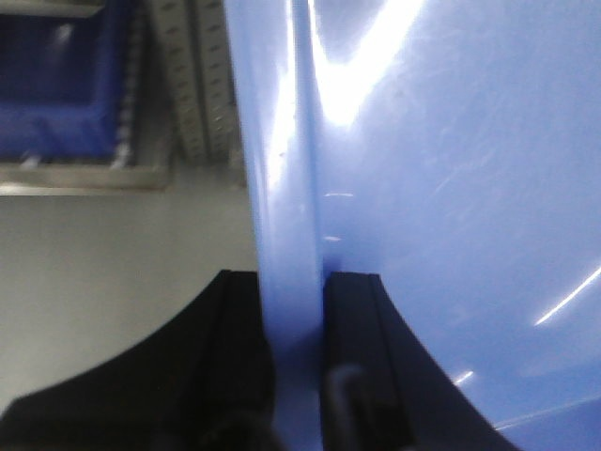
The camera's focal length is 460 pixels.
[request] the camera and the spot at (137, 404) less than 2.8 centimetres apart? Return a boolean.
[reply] False
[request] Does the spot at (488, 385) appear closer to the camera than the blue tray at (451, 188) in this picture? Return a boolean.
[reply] False
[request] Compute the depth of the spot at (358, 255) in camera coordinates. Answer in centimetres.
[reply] About 14.0 centimetres from the camera.
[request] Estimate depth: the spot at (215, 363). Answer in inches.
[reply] Looks like 3.1 inches.
